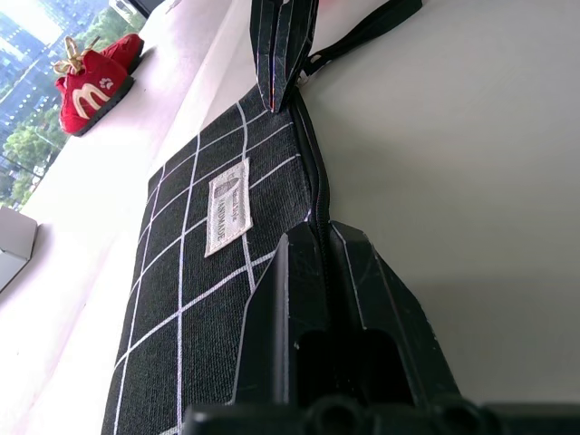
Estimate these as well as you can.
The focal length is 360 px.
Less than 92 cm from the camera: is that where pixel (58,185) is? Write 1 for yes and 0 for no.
1
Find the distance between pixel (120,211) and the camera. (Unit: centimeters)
roughly 29.9 cm
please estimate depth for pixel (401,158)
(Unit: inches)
roughly 5.1 in
